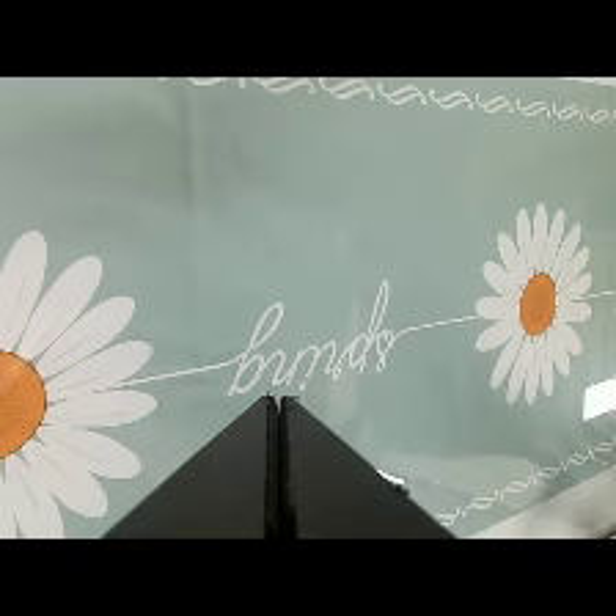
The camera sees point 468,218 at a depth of 356 millimeters.
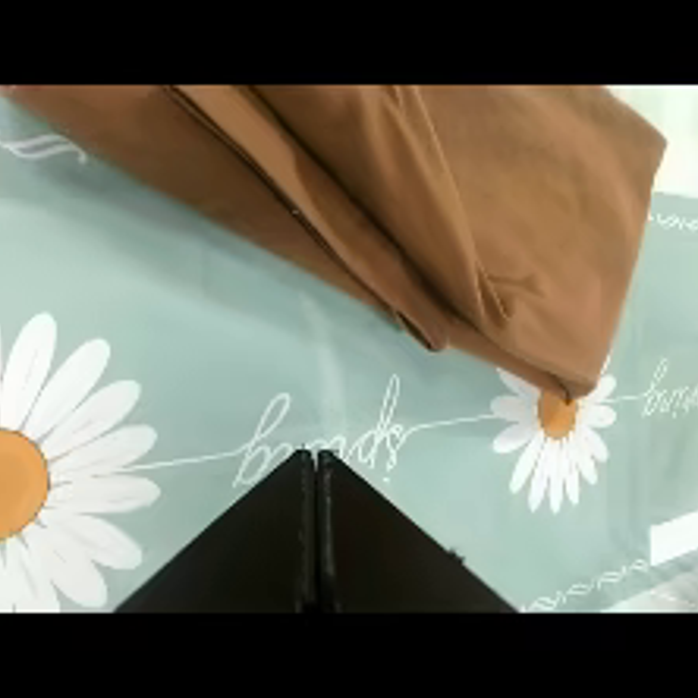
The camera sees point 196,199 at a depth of 295 millimeters.
